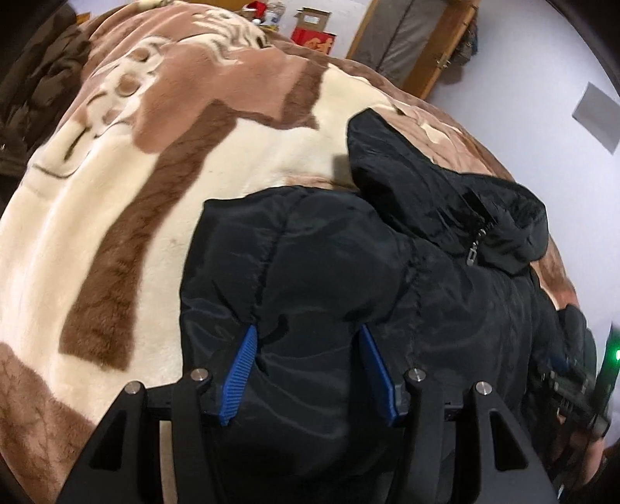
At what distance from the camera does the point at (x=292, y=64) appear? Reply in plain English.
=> The z-distance from the camera to the point at (x=292, y=64) is 32.8 centimetres.
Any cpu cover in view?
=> Nope.
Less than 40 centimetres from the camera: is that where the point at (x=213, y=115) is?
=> Yep.
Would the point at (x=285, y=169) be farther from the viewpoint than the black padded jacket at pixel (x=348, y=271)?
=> Yep.
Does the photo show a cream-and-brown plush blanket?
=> Yep.
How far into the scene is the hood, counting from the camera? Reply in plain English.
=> From where the picture was taken, the hood is about 20.7 centimetres away.
